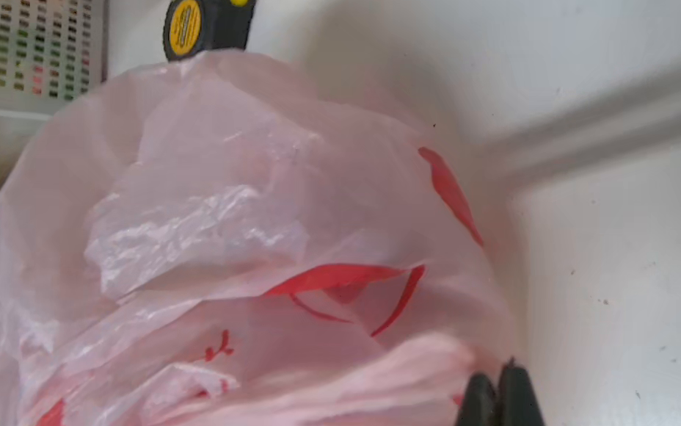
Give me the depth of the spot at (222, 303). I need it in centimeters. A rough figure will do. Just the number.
18
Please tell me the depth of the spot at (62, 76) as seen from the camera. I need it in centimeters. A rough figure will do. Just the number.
61
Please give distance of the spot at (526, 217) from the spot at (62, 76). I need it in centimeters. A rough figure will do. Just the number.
55
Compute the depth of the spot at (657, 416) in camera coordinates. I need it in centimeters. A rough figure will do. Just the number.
18
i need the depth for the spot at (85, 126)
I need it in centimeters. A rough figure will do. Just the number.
25
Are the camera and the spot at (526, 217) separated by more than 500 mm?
No.
